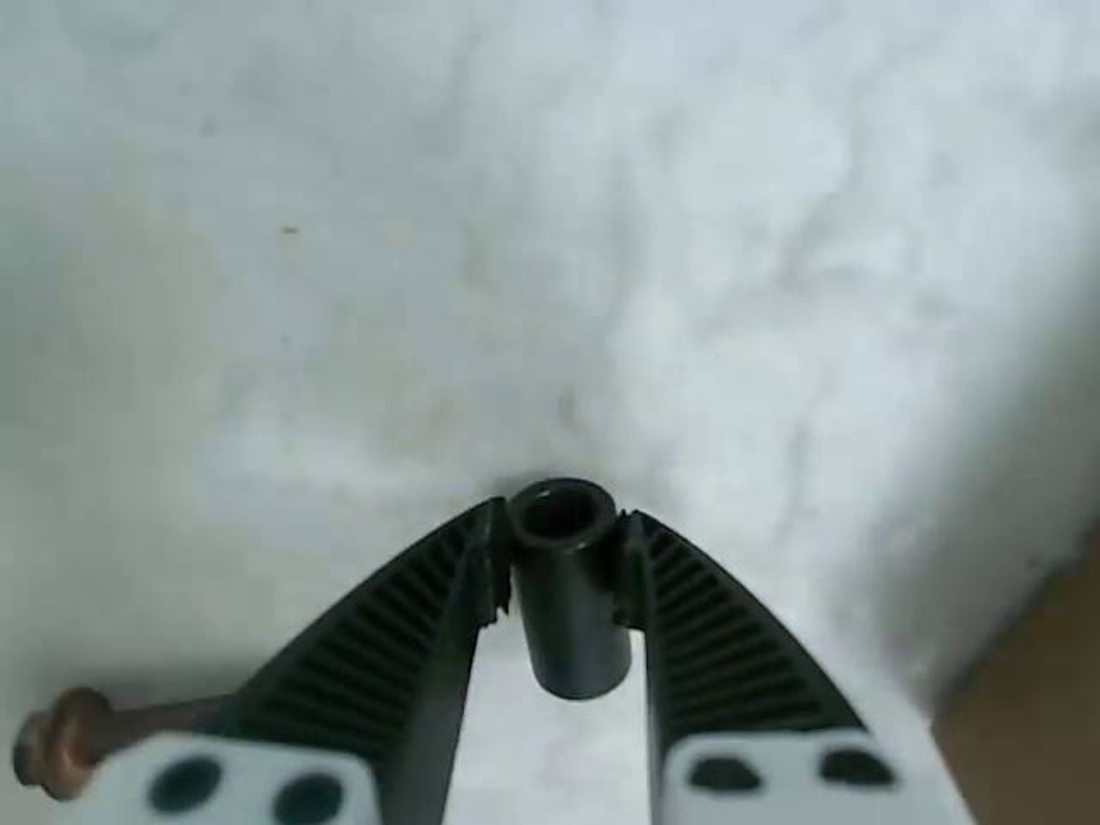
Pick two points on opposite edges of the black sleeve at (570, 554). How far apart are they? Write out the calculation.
Physical span ~ 3.7 cm
Opposite edges: (563, 477), (583, 698)
Apparent span = sqrt((583 - 563)**2 + (698 - 477)**2) = 222 px
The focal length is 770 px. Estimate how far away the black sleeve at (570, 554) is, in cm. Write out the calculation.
Depth = focal length * physical span / apparent span = 770 * 3.7 / 222 = 12.8 cm
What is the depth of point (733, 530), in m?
0.131
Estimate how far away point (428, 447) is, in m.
0.128
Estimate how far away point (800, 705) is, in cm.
8.5
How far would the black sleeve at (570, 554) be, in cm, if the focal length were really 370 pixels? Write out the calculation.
Depth = focal length * physical span / apparent span = 370 * 3.7 / 222 = 6.2 cm
